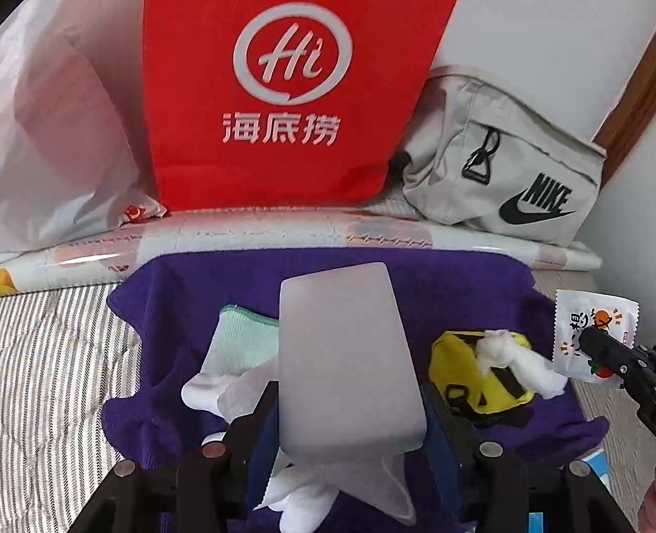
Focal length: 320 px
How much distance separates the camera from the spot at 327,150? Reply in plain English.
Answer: It's about 266 mm away.
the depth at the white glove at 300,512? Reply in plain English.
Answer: 125 mm from the camera.
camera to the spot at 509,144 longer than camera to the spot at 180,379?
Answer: Yes
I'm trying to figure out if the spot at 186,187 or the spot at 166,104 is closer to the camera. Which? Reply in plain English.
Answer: The spot at 166,104, it seems.
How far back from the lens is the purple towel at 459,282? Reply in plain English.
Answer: It's about 270 mm away.
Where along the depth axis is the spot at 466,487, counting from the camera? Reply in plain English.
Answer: I'd say 57 mm.
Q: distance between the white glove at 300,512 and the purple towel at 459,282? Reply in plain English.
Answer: Straight line: 229 mm.
